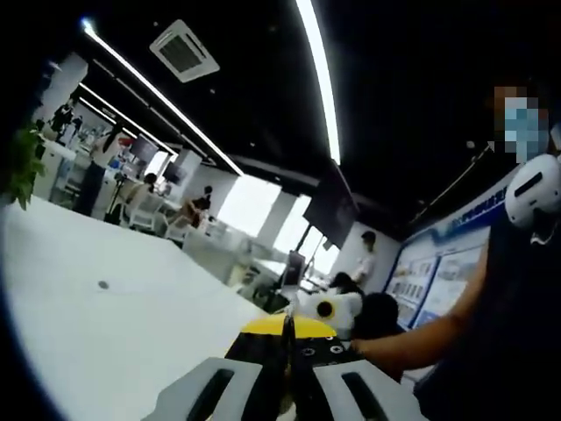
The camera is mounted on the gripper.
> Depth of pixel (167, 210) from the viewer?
2.89 meters
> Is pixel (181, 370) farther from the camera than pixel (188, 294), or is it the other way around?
pixel (188, 294)
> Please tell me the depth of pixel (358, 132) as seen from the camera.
2.19 meters
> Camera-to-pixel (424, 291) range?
1.86 meters
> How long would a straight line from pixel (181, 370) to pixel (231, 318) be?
0.38 meters
